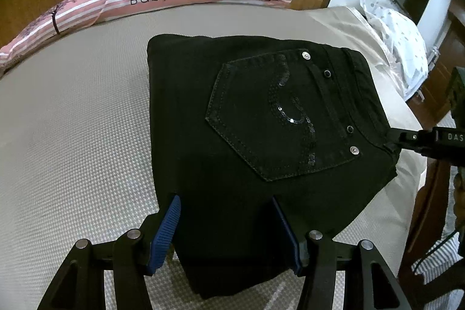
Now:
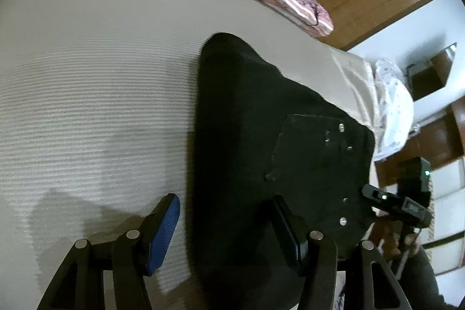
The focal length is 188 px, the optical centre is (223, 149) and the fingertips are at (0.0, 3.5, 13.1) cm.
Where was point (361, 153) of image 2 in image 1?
[348, 74]
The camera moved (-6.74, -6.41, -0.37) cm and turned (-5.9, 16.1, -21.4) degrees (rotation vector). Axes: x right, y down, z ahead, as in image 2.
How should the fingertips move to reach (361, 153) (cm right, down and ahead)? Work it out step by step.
Same point in image 1: (348, 74)
Lens distortion: too large to triangulate
Depth by eye ≈ 20.1 cm
Right of the camera ≈ 18.4 cm
Down from the camera ≈ 0.6 cm
Offset = (right, down, depth) - fingertips = (18.4, 0.6, 20.1) - (0.0, 3.5, 13.1) = (18.4, -2.9, 7.0) cm
Between the fingers? no
